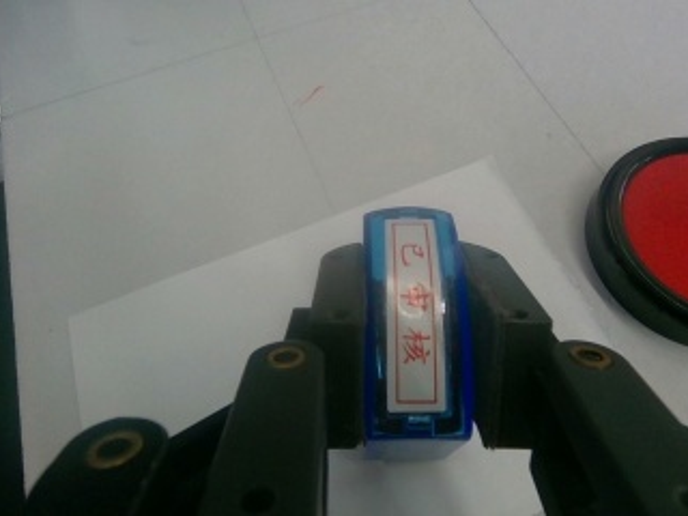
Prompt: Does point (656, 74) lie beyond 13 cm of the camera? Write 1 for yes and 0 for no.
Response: 1

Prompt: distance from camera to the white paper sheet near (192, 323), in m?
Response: 0.147

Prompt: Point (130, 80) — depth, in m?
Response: 0.194

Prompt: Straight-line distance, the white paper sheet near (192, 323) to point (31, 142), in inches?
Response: 4.1

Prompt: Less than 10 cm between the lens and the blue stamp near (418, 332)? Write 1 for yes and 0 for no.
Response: 1

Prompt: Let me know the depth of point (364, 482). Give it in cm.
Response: 12.3

